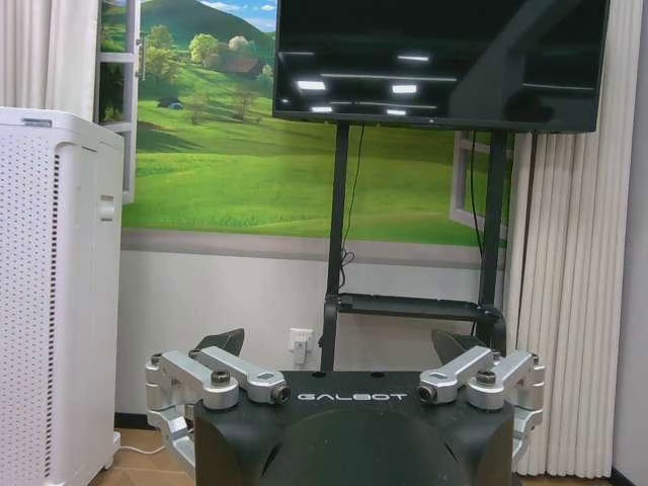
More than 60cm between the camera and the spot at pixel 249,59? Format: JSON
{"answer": true}
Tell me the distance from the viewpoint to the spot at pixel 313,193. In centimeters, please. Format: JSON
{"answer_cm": 144.1}
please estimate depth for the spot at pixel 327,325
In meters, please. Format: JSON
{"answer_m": 1.227}
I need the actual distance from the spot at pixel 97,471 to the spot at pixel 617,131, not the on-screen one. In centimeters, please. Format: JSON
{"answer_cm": 192.6}
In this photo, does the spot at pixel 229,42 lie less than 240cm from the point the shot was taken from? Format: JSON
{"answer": true}
